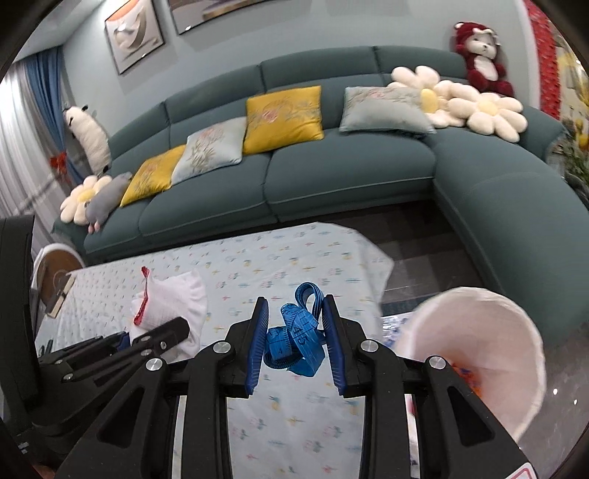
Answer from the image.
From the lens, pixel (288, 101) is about thirty-nine inches away.
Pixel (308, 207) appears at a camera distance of thirty-four inches.
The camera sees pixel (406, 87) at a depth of thirty-five inches.
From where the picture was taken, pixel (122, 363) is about three inches away.
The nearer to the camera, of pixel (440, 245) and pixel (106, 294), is pixel (106, 294).
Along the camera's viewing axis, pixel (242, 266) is eighteen inches out.
